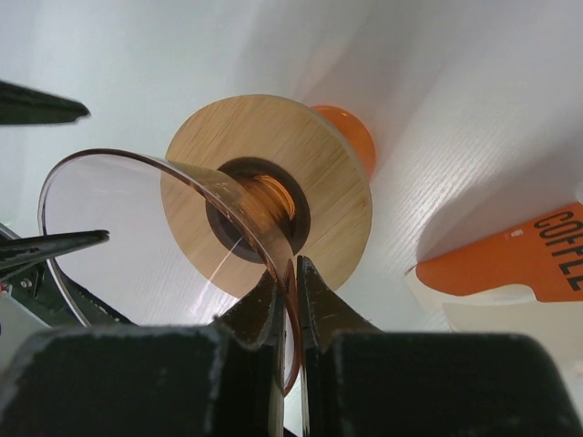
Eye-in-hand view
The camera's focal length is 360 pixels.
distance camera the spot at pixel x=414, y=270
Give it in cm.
Roughly 32.5 cm
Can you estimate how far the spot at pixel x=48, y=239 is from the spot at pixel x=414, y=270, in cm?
Roughly 28.2 cm
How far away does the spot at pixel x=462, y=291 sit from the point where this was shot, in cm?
Roughly 22.9 cm
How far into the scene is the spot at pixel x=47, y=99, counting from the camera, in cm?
Roughly 12.9 cm
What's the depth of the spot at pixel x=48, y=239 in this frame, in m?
Roughly 0.128 m
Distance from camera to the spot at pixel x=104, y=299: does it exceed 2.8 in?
Yes
